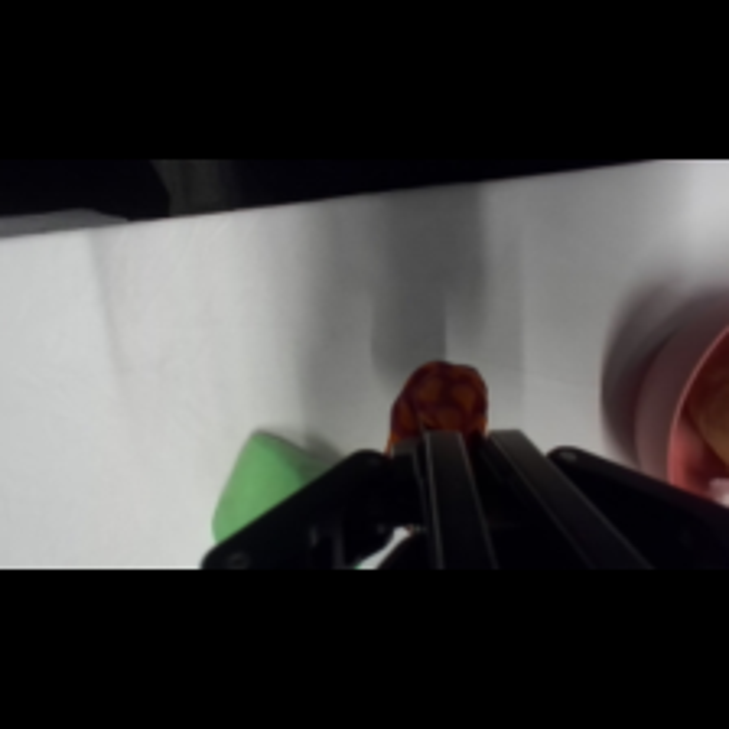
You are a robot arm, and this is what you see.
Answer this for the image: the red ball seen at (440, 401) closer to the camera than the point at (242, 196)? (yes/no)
Yes.
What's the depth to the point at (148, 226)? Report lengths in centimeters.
23.3cm.
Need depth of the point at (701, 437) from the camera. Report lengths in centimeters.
24.6cm.
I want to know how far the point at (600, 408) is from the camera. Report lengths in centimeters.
25.0cm.
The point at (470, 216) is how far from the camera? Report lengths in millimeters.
232mm.
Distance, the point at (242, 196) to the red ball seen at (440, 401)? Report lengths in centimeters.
116.2cm.
